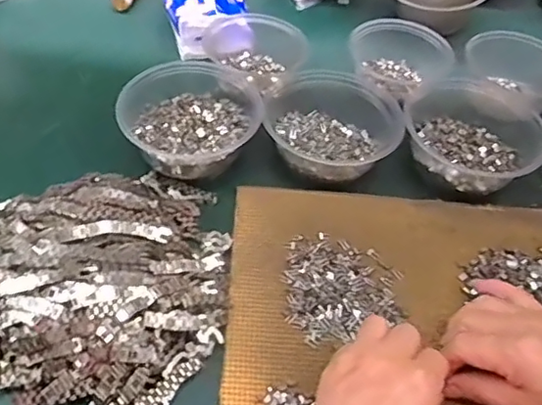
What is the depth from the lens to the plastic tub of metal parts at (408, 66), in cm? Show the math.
Opposite edges: (359, 24), (437, 79)
Physical size parallel to the image plane: about 11.0 cm
Apparent size = sqrt((437 - 359)^2 + (79 - 24)^2) = 95 px
Focal length: about 580 px
Distance = focal length * physical size / apparent size = 580 * 11.0 / 95 = 67.2 cm
